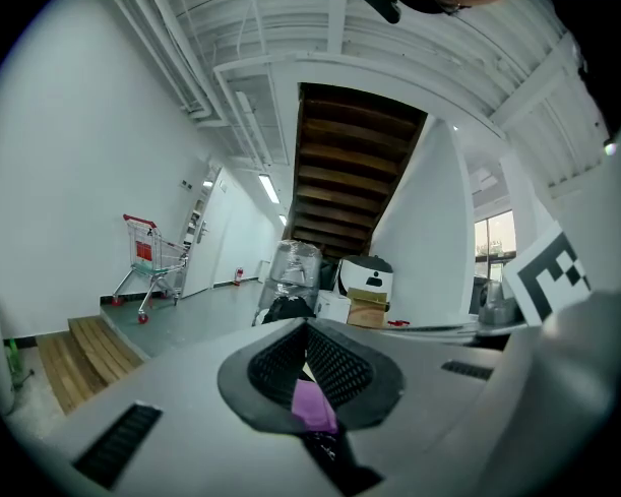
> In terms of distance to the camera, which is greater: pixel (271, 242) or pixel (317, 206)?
Pixel (271, 242)
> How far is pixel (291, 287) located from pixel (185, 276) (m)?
1.54 meters
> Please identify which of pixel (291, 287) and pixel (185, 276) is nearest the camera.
Pixel (291, 287)
